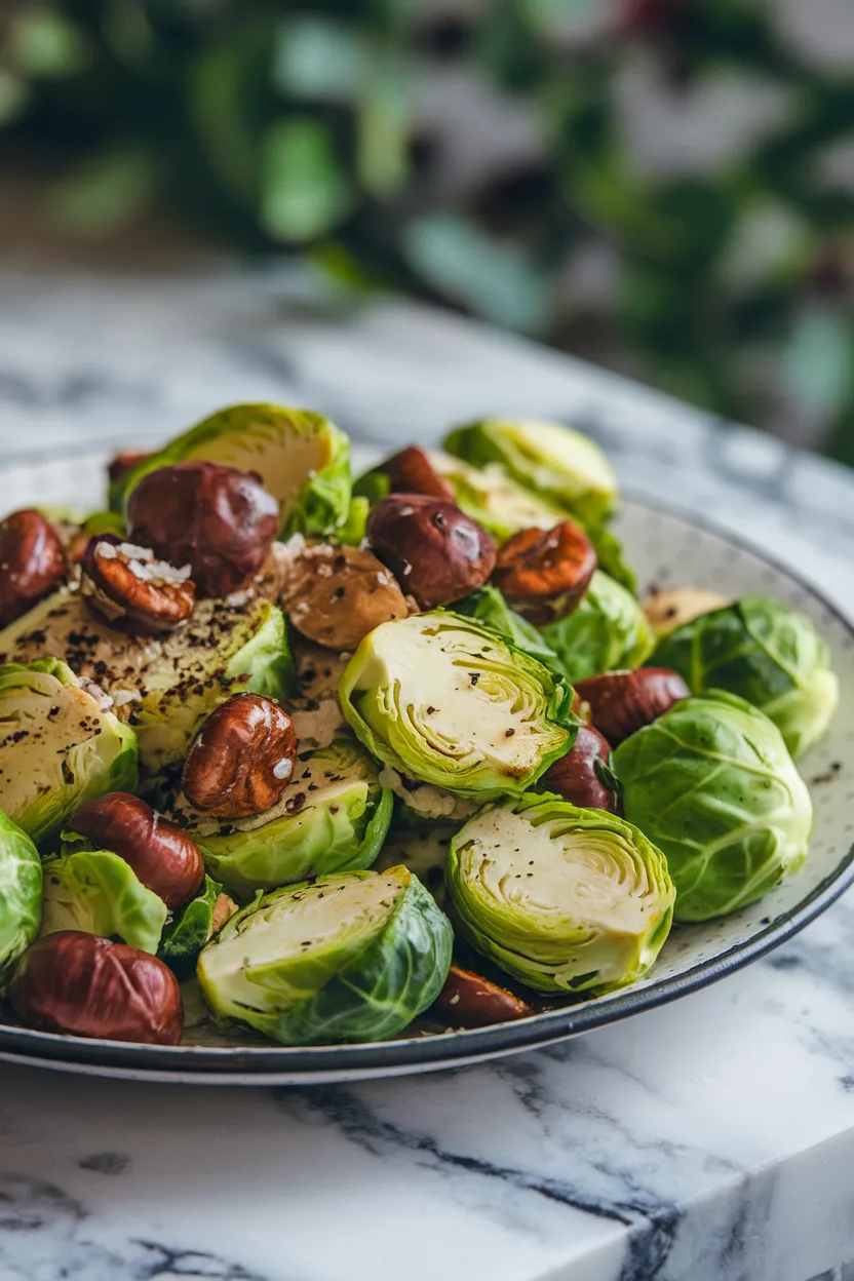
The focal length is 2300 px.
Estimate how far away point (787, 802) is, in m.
0.397
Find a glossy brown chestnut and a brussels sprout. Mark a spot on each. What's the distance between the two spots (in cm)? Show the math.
Glossy brown chestnut: at (96, 991), depth ≈ 34.2 cm
Brussels sprout: at (331, 960), depth ≈ 34.9 cm
Gap across the image ≈ 3.5 cm
Depth gap = 34.9 - 34.2 = 0.7 cm
Total distance = √(gap across the image² + depth gap²) = √(3.5² + 0.7²) = 3.6 cm
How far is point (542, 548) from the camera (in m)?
0.430
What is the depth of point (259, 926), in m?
0.362
